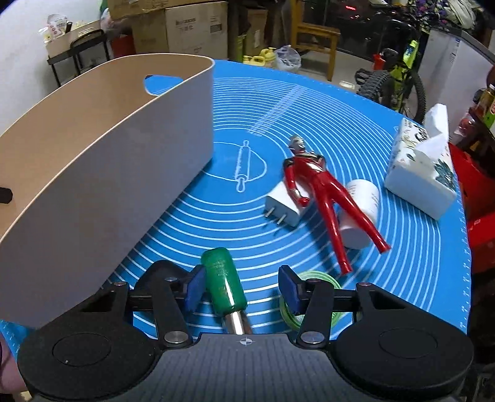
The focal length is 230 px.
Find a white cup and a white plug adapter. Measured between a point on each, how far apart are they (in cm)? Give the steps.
White cup: pixel (363, 191), depth ≈ 19.5 cm
White plug adapter: pixel (279, 204), depth ≈ 20.8 cm
Offset across the image ≈ 8.0 cm
Depth offset = 20.8 − 19.5 = 1.3 cm
Straight-line distance = √(offset across the image² + depth offset²) = √(8.0² + 1.3²) = 8.1 cm
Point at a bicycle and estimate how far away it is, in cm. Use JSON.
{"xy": [396, 63], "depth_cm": 58.7}
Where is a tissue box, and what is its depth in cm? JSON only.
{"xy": [421, 180], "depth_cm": 20.4}
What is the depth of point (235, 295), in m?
0.15
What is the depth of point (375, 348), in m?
0.05
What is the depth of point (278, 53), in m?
1.41
